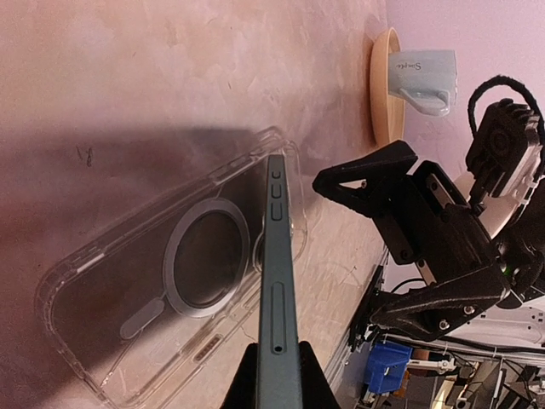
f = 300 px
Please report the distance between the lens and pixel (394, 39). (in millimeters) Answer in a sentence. Seen from the camera, pixel (394, 39) lies at a depth of 384 millimeters.
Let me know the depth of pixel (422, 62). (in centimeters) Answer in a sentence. The z-distance from the camera to pixel (422, 62) is 35 centimeters.
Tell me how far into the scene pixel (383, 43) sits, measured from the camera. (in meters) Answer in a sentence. The camera is separated from pixel (383, 43) by 0.32 meters.
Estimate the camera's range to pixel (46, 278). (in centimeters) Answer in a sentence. In camera coordinates, pixel (46, 278) has a depth of 7 centimeters.
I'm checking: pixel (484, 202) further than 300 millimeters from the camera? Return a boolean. false
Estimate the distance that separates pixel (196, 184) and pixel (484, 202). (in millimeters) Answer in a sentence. A straight line from pixel (196, 184) to pixel (484, 202) would be 181 millimeters long.
